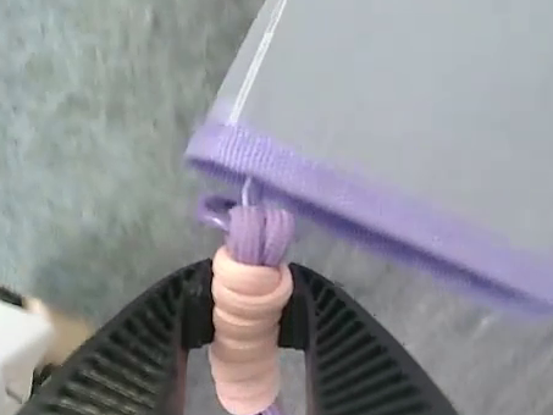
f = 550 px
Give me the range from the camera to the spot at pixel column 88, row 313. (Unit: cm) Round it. 27 cm
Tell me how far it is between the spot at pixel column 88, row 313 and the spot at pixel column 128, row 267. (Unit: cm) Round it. 3 cm
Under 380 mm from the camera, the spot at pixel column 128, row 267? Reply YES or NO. YES
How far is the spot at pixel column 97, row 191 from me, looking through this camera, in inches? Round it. 10 in
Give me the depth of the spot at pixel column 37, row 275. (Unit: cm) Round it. 27 cm
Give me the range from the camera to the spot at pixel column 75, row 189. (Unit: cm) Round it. 26 cm
